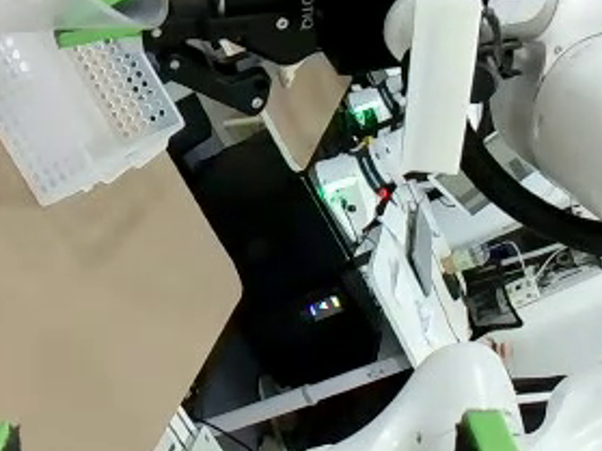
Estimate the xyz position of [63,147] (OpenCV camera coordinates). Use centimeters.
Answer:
(-22.4, -7.4, 71.2)

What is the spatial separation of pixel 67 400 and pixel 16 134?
0.746 ft

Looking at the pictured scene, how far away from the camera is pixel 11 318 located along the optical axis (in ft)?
1.83

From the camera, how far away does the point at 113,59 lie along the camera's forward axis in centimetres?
79.7

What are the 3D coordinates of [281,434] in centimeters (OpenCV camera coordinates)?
(-6.3, 74.5, 271.5)

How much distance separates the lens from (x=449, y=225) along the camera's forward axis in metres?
3.20

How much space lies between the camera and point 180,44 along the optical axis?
1.136ft

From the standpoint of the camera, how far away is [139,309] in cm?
72.5

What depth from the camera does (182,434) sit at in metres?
0.94

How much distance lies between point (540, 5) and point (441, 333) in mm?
1967

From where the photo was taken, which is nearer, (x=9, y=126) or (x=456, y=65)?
(x=456, y=65)

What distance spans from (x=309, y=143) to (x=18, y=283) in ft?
4.63

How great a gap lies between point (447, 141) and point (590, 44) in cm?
14.6

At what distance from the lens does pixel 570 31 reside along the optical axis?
38.2 centimetres

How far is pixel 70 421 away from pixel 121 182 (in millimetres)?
300

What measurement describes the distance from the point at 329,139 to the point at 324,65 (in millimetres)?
271

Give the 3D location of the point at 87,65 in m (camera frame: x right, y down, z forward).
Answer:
(-0.228, -0.172, 0.806)

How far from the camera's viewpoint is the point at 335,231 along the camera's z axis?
1922mm

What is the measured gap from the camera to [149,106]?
0.81 m
